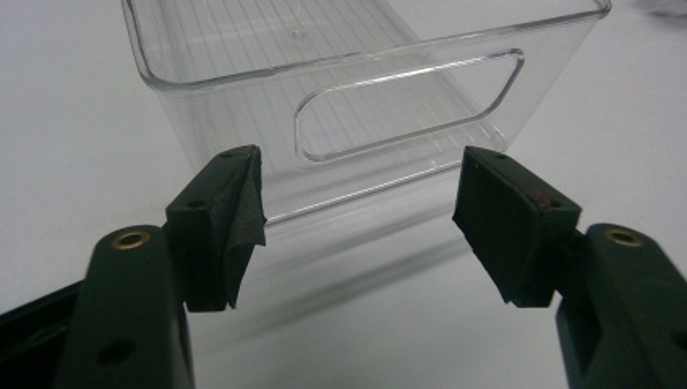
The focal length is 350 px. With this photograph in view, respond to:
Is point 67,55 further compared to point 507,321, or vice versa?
point 67,55

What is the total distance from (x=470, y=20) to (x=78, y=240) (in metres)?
0.281

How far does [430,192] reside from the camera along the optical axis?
17.4cm

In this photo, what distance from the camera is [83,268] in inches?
5.41

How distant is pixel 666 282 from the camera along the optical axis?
61 millimetres

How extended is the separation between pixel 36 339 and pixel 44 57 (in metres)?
0.214

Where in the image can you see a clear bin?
(405, 122)

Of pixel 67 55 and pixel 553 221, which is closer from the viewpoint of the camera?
pixel 553 221

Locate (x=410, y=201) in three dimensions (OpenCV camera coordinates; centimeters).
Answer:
(3.2, 0.3, 16.9)

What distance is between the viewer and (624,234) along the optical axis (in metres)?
0.073

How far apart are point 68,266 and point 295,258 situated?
8.9cm

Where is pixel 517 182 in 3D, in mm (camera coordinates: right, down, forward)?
(42, -3, 85)

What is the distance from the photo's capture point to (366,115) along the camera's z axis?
0.643 ft

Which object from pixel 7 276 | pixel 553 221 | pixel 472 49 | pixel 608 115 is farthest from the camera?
pixel 608 115

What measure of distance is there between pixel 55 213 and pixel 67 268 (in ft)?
0.094

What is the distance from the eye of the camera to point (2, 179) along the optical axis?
0.514 ft

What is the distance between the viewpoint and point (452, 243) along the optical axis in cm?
15.9

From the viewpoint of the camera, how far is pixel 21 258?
0.452 feet
